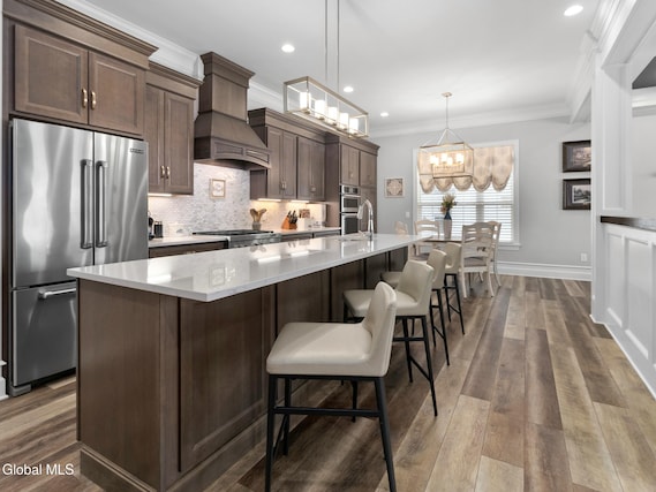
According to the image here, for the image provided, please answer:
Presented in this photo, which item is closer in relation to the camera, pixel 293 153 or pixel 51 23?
pixel 51 23

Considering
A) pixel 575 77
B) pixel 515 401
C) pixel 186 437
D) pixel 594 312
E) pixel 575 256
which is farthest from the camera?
pixel 575 256

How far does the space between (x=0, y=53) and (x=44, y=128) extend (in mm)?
450

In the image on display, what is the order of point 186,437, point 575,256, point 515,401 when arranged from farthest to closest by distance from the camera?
point 575,256 → point 515,401 → point 186,437

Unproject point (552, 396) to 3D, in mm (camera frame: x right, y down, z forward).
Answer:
(1335, 899, 2292)

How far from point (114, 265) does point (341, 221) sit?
192 inches

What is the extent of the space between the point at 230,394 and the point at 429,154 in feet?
17.1

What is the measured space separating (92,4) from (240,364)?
3361mm

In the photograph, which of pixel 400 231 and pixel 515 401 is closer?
pixel 515 401

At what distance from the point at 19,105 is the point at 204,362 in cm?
214

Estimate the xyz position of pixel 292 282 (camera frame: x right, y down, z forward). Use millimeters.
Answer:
(-195, 199, 2069)

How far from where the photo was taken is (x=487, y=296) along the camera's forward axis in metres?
5.10

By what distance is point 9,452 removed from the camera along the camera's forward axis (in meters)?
1.76

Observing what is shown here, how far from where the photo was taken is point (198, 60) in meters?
4.29

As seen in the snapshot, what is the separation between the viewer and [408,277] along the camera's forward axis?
235cm

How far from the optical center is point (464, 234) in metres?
5.24

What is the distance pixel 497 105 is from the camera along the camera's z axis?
6.21 metres

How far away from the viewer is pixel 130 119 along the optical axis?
3022mm

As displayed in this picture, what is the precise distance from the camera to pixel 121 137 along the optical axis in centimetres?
289

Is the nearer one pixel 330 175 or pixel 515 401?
pixel 515 401

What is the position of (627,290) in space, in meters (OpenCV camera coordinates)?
(2.30, 0.35, 2.96)

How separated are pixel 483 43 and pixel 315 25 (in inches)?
70.2

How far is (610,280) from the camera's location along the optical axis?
3551 mm
